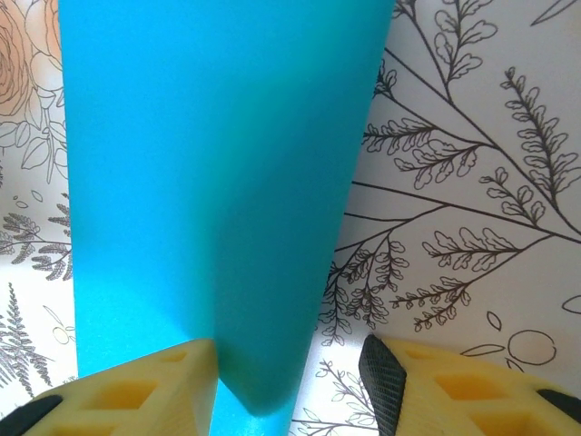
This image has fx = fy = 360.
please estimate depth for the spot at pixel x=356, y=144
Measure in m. 0.077 meters
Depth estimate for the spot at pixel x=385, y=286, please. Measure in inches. 3.4 inches
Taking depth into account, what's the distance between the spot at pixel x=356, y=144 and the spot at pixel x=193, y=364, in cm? 5.8 centimeters
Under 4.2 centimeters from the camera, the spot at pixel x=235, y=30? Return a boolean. false
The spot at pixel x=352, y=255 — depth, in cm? 8.6 centimeters
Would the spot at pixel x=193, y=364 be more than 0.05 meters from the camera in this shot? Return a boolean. true
